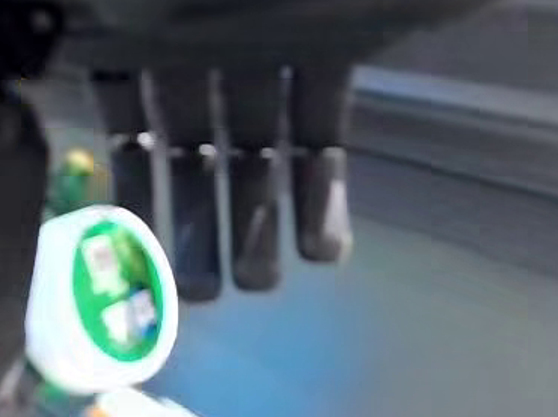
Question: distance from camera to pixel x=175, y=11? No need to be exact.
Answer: 6 cm

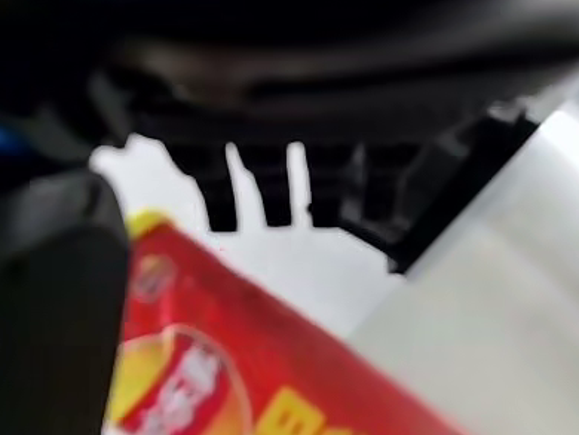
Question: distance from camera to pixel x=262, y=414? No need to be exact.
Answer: 13 cm

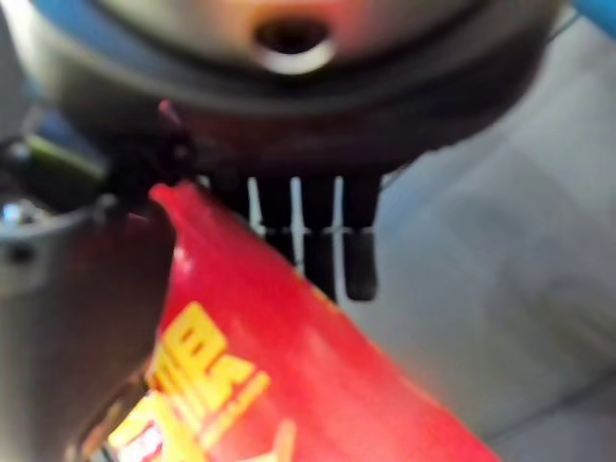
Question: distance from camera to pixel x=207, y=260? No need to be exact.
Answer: 9 cm

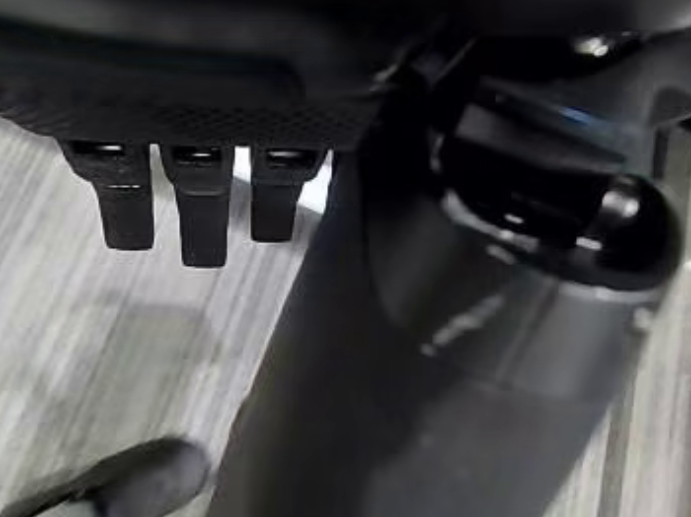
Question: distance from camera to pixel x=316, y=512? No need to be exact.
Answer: 6 cm

